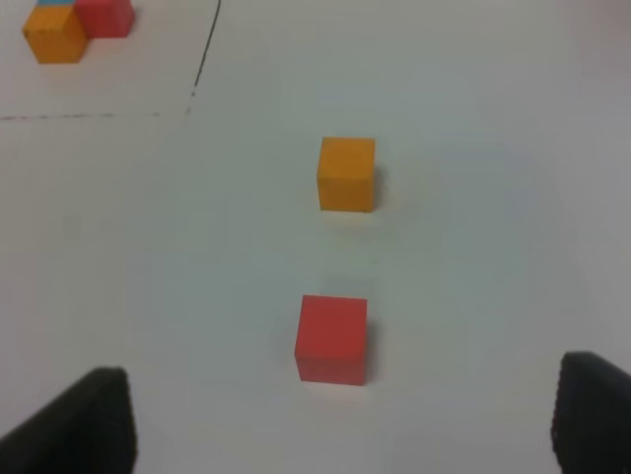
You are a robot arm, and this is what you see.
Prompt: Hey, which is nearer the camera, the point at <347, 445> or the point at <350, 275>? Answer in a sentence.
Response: That's the point at <347, 445>.

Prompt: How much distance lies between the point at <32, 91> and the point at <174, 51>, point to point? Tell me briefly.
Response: Around 14 cm, point to point.

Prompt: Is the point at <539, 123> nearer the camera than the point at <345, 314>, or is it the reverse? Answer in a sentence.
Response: It looks like the point at <345, 314> is nearer.

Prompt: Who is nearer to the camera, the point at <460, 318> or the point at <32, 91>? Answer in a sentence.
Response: The point at <460, 318> is the nearer one.

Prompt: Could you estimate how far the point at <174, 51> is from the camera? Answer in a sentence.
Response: Its depth is about 60 cm.

